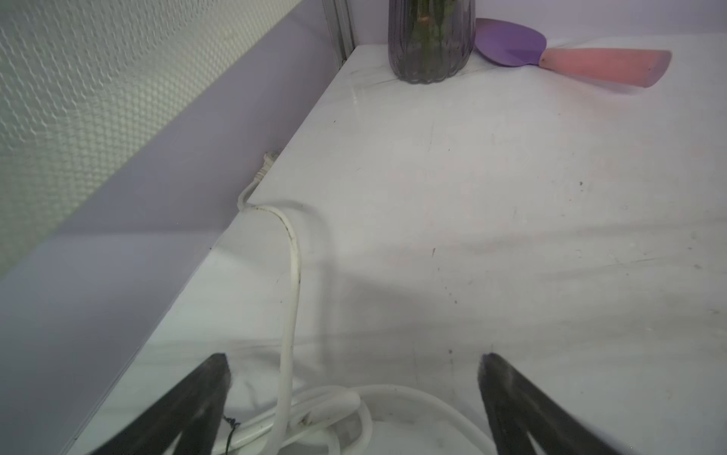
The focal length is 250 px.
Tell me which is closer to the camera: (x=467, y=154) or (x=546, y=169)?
(x=546, y=169)

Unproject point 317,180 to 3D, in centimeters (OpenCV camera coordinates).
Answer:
(-4.5, -4.5, 27.5)

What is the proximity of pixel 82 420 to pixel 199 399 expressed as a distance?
22.2 centimetres

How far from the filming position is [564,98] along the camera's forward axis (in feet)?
0.846

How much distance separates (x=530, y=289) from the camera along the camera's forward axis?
17.2 cm

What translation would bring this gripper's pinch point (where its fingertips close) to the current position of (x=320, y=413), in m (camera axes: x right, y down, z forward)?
(-0.023, 0.053, 0.054)

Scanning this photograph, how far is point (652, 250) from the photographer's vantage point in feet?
0.551

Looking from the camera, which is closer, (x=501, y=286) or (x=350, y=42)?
(x=501, y=286)

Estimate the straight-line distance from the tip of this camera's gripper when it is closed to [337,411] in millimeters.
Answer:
75

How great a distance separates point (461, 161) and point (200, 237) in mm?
269

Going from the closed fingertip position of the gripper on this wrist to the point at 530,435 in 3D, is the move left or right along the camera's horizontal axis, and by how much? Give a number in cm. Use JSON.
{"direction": "right", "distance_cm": 4.7}

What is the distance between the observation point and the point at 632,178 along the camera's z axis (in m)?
0.197

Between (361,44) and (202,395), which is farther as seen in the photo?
(361,44)

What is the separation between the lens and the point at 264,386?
0.578 ft

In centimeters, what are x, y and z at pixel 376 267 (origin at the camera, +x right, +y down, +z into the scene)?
(1.4, 3.3, 20.4)

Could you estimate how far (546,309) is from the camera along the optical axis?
164 mm

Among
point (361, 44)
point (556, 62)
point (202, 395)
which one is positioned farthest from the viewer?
point (361, 44)

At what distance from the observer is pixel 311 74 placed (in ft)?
1.264

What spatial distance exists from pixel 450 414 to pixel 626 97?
1.018ft

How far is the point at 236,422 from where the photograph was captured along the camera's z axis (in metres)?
0.164

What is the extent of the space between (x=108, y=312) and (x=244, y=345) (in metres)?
0.116

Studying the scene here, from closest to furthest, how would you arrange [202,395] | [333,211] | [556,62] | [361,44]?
[202,395] < [333,211] < [556,62] < [361,44]

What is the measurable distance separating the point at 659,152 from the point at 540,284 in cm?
15.3

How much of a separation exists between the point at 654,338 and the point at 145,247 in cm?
36.3

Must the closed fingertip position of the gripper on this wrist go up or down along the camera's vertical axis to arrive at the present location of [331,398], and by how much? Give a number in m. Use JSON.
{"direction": "down", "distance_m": 0.047}

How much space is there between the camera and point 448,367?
15.9 centimetres

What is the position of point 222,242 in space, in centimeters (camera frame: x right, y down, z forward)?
(-13.8, 1.7, 25.9)
